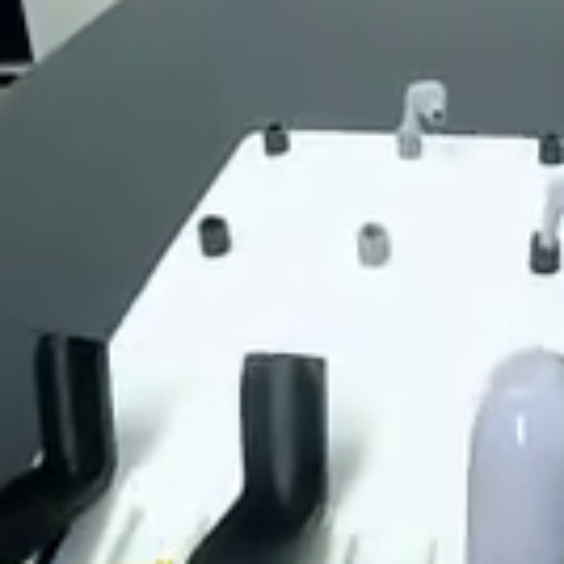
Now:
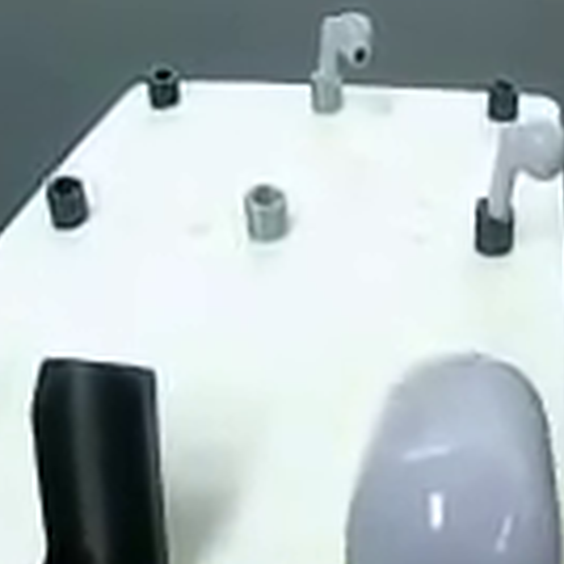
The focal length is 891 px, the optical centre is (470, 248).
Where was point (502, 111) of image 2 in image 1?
[551, 157]
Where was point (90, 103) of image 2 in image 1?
[214, 150]
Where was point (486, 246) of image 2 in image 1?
[539, 267]
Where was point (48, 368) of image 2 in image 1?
[251, 359]
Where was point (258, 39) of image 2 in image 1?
[344, 90]
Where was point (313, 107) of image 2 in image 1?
[399, 153]
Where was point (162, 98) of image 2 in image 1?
[274, 147]
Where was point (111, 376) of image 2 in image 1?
[299, 364]
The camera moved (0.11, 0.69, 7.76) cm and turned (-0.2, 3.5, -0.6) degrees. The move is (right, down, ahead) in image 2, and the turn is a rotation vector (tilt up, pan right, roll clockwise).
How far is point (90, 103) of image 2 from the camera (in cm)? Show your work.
In image 1: (214, 150)
Lens distortion: too large to triangulate
Estimated depth ≈ 32.6 cm
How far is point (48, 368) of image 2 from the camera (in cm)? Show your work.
In image 1: (251, 359)
Lens distortion: too large to triangulate
Estimated depth ≈ 13.1 cm
